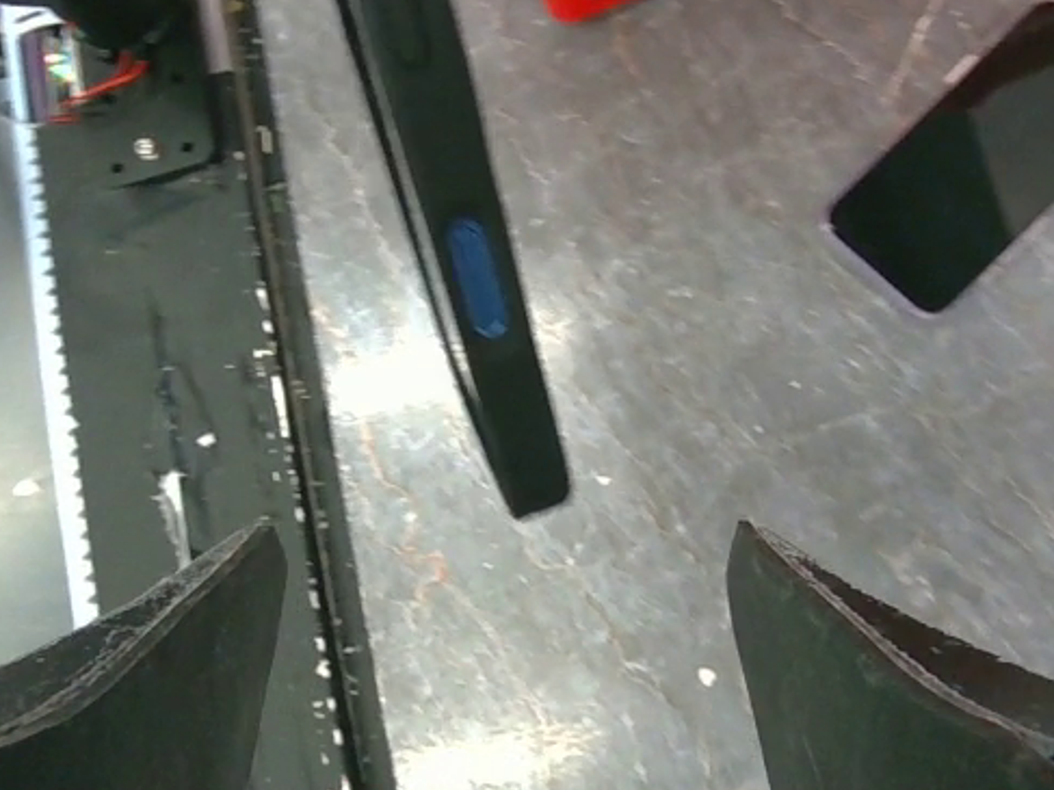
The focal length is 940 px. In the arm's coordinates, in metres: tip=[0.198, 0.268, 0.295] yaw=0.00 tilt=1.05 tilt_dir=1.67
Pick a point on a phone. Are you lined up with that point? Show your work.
Phone: at (1046, 100)
Spot straight below the gripper: (611, 573)
Error right in the image ≈ 0.199 m
Error up in the image ≈ 0.206 m
Image right, in the arm's axes = (cos(yaw), sin(yaw)) = (cos(0.00), sin(0.00)) = (1.000, 0.000)
Image up, in the arm's axes = (-sin(yaw), cos(yaw)) = (0.000, 1.000)
Move = error right × image right + error up × image up = 0.199 × (1.000, 0.000) + 0.206 × (0.000, 1.000) = (0.199, 0.206) m
Target = tip + move = (0.198, 0.268) + (0.199, 0.206) = (0.397, 0.474) m
Length of the move = √(0.199² + 0.206²) = 0.286 m
Lined up (within 0.02 m)? 0.286 ≥ 0.02, so no
